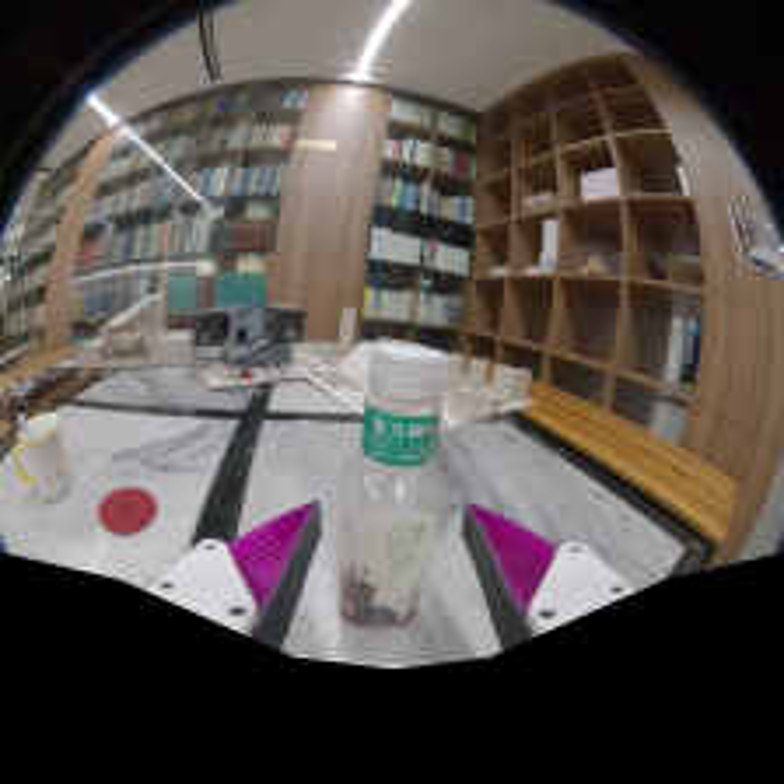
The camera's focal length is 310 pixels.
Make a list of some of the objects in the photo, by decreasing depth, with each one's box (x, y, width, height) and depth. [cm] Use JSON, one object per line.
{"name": "white box", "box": [539, 220, 21, 46], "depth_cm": 157.1}
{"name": "white box", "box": [581, 168, 39, 32], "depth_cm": 121.5}
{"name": "clear plastic bottle", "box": [340, 343, 108, 283], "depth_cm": 15.2}

